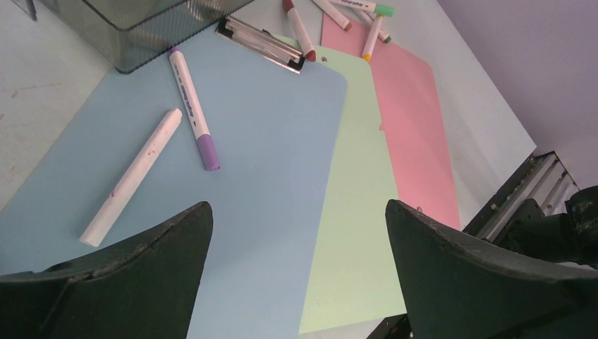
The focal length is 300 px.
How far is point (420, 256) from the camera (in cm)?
10.6
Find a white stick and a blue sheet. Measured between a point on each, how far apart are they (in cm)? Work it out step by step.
White stick: at (121, 194), depth: about 21.4 cm
Blue sheet: at (273, 109), depth: about 31.0 cm
Offset across the image: about 12.7 cm
Depth offset = 31.0 - 21.4 = 9.6 cm
Total distance = sqrt(offset across the image^2 + depth offset^2) = sqrt(12.7^2 + 9.6^2) = 15.9 cm
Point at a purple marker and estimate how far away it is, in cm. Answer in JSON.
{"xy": [208, 155], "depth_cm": 25.7}
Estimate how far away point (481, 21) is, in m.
0.64
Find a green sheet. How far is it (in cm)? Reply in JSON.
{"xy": [354, 296], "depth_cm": 27.7}
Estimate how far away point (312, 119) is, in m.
0.33
